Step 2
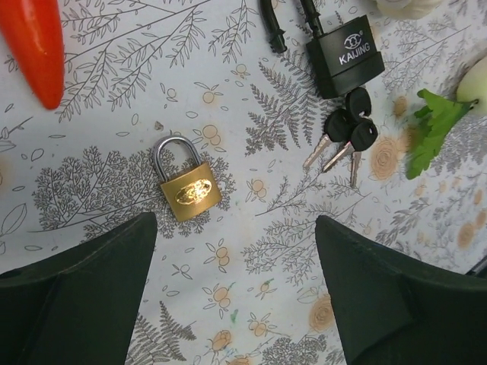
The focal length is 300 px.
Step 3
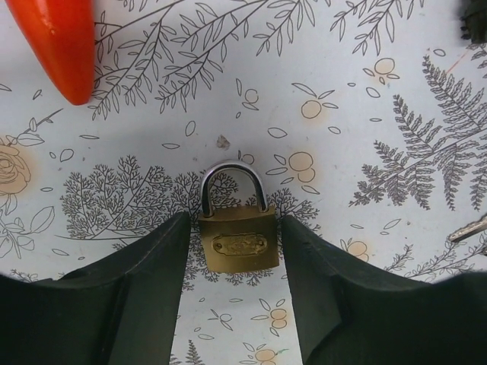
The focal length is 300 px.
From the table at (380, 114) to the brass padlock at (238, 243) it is 87 millimetres.
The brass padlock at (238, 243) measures 36 millimetres across.
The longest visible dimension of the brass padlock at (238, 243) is 55 millimetres.
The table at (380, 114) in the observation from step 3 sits 130 millimetres from the camera.
